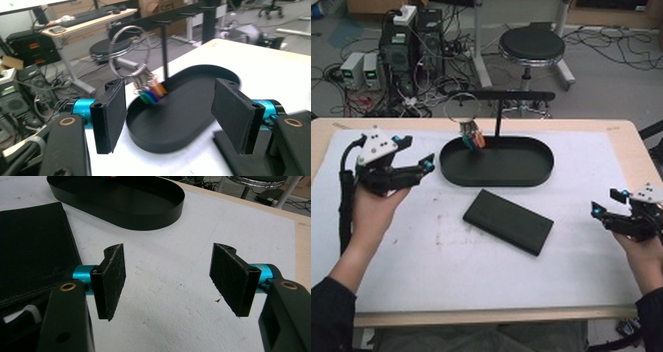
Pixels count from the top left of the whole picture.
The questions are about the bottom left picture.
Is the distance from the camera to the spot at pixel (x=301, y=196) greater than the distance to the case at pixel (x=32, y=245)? Yes
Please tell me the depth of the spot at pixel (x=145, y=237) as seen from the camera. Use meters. 0.250 meters.
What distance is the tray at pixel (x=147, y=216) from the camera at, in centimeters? I'd say 24.2 centimeters.
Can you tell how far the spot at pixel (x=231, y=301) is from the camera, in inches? That's 3.5 inches.
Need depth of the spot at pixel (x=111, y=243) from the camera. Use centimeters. Somewhere near 23.7 centimeters.
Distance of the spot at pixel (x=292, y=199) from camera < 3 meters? Yes
